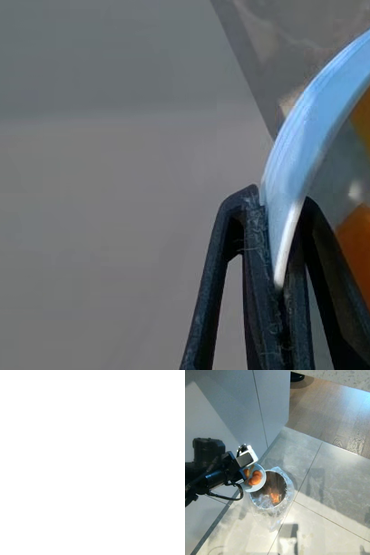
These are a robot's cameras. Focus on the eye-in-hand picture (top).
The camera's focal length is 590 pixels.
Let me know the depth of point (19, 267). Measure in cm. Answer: 25.5 centimetres, roughly.
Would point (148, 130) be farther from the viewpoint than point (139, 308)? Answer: yes
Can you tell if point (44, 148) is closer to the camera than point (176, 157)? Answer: yes
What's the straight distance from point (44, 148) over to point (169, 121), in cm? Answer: The distance is about 12.5 centimetres.
